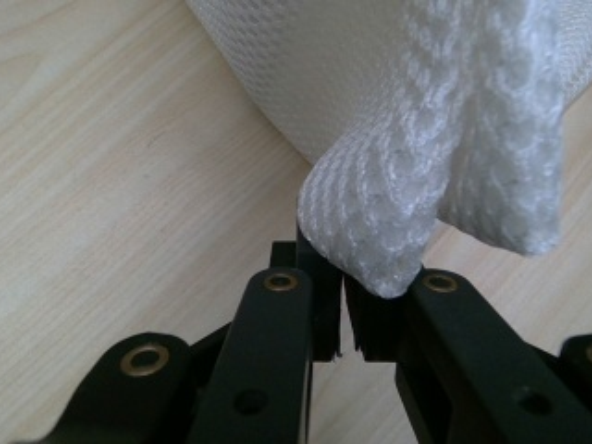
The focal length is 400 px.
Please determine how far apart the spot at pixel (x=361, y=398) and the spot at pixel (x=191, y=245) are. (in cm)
7.8

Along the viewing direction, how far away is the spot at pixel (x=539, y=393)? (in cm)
4.8

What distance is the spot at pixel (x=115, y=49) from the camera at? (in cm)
16.3

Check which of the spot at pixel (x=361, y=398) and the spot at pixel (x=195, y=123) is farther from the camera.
spot at pixel (x=195, y=123)

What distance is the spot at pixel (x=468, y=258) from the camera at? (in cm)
14.7

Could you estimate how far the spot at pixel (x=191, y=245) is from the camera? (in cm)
14.3

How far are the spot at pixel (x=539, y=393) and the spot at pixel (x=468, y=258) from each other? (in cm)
10.4

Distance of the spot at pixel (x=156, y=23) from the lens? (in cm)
16.6

